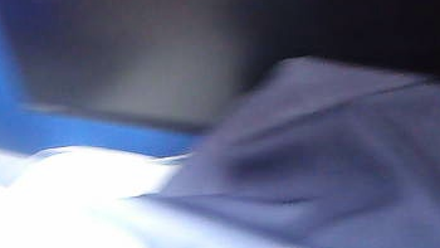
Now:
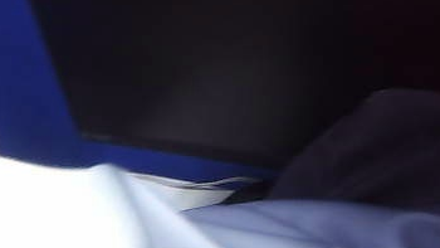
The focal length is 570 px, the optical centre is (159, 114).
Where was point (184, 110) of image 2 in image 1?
[133, 79]
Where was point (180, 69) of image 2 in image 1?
[129, 37]
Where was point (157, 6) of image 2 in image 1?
out of view
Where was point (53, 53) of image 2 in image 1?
out of view
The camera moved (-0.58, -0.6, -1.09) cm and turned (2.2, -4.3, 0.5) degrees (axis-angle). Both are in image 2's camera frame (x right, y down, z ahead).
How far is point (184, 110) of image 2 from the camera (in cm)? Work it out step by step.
Same point in image 1: (133, 79)
Lens distortion: small
Without the rotation = (133, 79) rotated by (-2.2, 4.3, -0.5) degrees = (176, 101)
Shift in y = 101 - 110 = -9 px, too small to triangulate
Depth ≈ 40.6 cm
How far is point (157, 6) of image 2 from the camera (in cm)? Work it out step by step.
Same point in image 1: out of view, so can't triangulate
Depth ≈ 36.6 cm
